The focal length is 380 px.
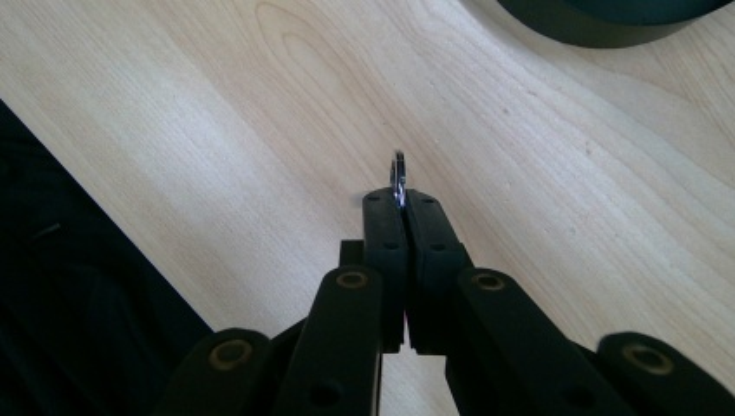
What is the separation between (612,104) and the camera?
19.2 centimetres

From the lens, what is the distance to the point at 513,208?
197 mm

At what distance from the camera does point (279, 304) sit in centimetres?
20.4

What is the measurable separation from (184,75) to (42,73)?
7.9cm

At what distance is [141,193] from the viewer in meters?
0.204

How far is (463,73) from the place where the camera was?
0.194 metres

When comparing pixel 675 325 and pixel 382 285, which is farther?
pixel 675 325

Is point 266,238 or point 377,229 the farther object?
point 266,238

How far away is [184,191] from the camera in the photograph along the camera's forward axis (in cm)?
20.3

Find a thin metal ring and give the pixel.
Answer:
[399, 177]

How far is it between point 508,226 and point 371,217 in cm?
12.8

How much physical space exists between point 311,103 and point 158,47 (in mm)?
88

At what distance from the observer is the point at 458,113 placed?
196mm

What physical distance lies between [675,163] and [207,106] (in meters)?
0.246

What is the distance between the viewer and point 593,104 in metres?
0.192

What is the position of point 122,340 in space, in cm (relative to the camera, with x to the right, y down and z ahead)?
(-14.5, 7.9, 22.2)

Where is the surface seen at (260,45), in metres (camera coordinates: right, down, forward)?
(-0.056, -0.085, 0.198)
